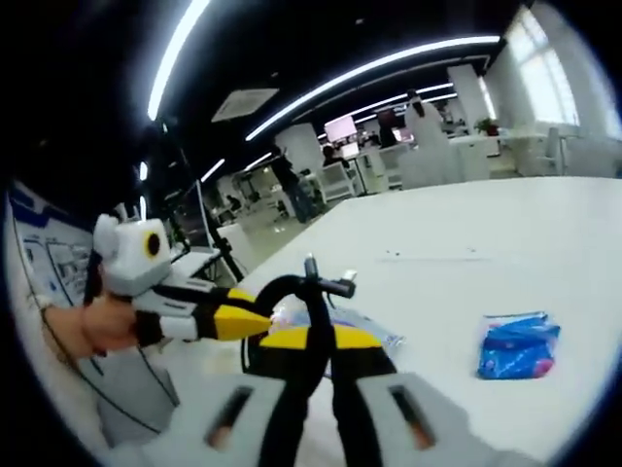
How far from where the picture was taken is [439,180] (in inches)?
43.43

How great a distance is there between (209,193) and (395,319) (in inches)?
233.42

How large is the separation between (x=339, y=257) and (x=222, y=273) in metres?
1.919

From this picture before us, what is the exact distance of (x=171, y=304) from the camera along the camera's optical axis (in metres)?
0.140

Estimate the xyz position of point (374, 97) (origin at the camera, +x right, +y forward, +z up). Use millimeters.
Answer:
(1456, 4341, 3687)

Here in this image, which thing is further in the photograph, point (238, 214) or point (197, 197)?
point (238, 214)

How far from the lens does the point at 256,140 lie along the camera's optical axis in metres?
5.086

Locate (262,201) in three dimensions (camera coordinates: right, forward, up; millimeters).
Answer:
(-1532, 5333, 961)

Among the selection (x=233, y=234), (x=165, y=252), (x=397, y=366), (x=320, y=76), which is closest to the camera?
(x=165, y=252)

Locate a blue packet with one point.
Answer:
(515, 345)

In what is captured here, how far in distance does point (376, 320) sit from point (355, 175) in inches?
131.30

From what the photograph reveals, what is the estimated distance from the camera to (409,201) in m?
0.795

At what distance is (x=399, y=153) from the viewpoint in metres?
2.125

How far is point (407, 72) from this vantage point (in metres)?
3.372

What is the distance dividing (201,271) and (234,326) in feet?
1.724

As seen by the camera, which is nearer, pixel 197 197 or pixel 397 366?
pixel 397 366

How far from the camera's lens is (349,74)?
290.3 cm

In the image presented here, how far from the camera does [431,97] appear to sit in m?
3.771
